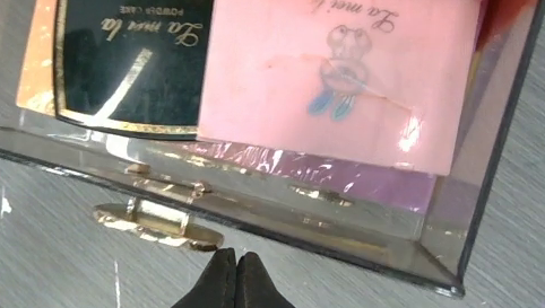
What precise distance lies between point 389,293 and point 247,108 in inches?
8.74

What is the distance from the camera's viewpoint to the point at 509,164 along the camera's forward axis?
307 mm

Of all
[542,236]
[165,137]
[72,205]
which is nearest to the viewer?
[165,137]

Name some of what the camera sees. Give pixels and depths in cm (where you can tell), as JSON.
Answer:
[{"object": "gold handle", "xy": [155, 221]}, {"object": "black compact", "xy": [123, 38], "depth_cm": 14.7}, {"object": "pink palette", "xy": [336, 61], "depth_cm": 13.3}]

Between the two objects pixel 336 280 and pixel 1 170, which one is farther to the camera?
pixel 1 170

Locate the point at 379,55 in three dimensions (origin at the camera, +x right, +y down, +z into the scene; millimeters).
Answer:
(28, -26, 134)

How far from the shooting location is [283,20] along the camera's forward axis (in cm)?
13.3

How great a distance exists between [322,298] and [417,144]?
0.674 ft

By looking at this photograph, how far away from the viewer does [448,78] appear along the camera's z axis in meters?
0.14

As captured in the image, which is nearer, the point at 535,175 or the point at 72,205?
the point at 535,175

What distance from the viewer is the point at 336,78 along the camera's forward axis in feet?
0.44

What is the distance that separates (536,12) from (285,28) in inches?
2.26

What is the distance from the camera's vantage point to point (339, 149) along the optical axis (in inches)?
5.27

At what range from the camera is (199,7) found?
14.3cm

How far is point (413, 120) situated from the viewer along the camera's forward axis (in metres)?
0.14

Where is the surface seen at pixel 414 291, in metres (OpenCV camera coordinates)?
(0.090, 0.088, 0.310)

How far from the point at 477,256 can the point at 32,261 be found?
308 mm

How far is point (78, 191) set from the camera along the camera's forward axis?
344 mm
